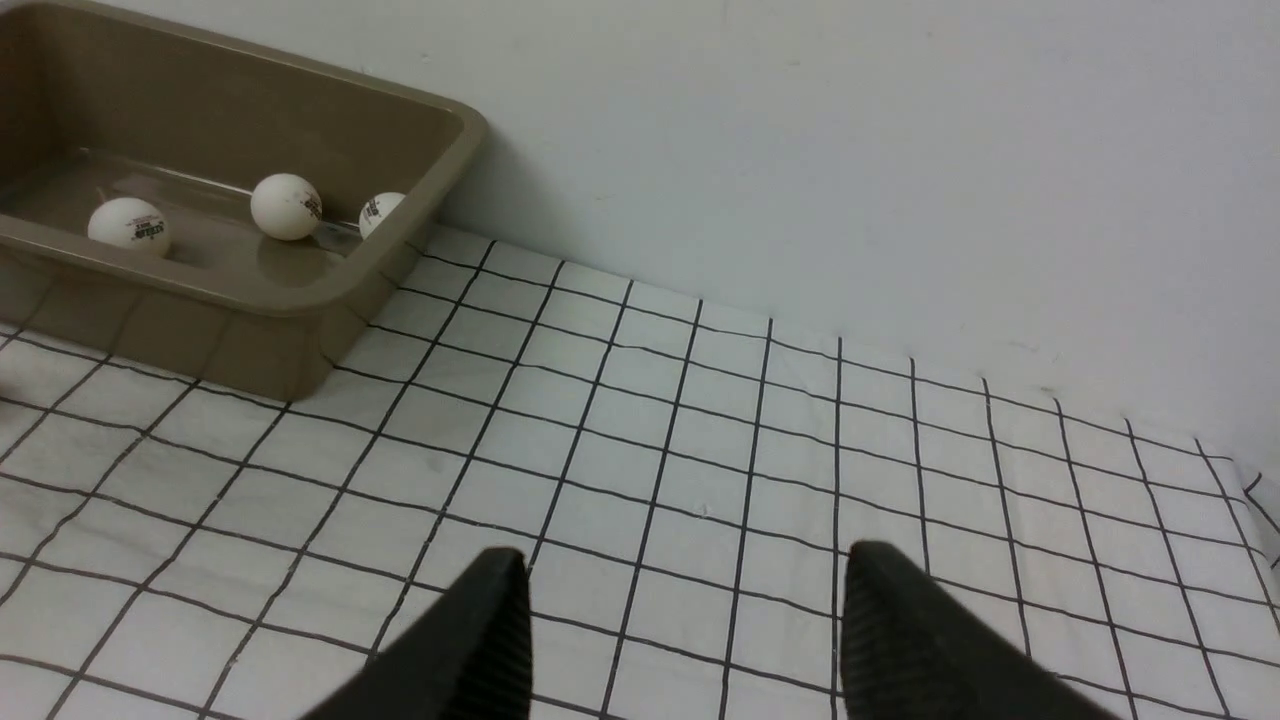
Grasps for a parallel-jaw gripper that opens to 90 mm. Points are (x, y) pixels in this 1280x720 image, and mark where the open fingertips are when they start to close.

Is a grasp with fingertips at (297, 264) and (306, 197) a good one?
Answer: No

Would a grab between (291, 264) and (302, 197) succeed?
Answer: No

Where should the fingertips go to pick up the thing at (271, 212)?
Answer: [[243, 220], [332, 236]]

